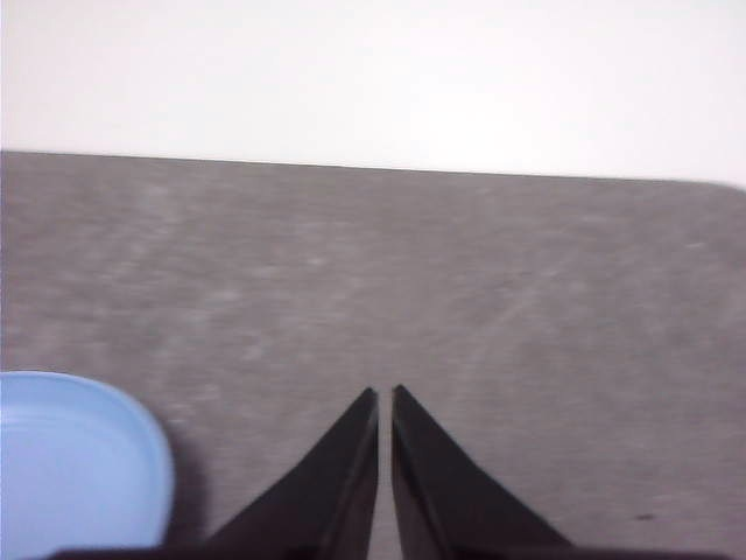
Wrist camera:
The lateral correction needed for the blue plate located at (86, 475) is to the left.
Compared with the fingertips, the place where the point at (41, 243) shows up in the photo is higher.
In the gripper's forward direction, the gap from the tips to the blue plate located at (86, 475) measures 10 cm.
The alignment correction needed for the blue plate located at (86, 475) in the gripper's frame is 15 cm to the left and 11 cm down.
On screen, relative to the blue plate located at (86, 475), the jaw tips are higher.
